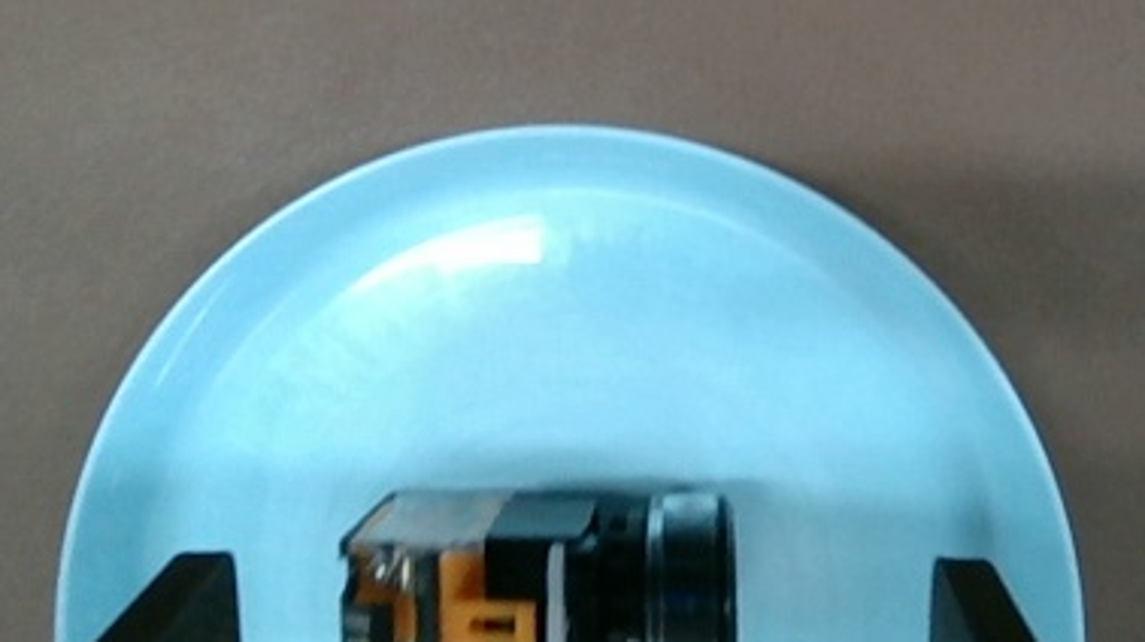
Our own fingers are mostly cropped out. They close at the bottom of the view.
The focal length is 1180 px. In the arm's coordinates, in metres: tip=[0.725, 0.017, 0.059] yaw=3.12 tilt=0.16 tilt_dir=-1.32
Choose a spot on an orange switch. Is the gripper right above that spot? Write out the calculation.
Orange switch: pixel (540, 601)
Where the gripper would land: (605, 564)
Offset right in the picture ~ -0.010 m
Offset up in the picture ~ -0.005 m
Picture right, in the arm's axes = (cos(yaw), sin(yaw)) = (cos(3.12), sin(3.12)) = (-1.000, 0.022)
Picture up, in the arm's axes = (-sin(yaw), cos(yaw)) = (-0.022, -1.000)
Move = offset right * picture right + offset up * picture up = -0.010 * (-1.000, 0.022) + (-0.005) * (-0.022, -1.000) = (0.010, 0.005) m
Goal = tip + move = (0.725, 0.017) + (0.010, 0.005) = (0.735, 0.022) m
Distance to move = sqrt(0.010**2 + 0.005**2) = 0.011 m
Lined up (within 0.02 m)? 0.011 < 0.02, so yes
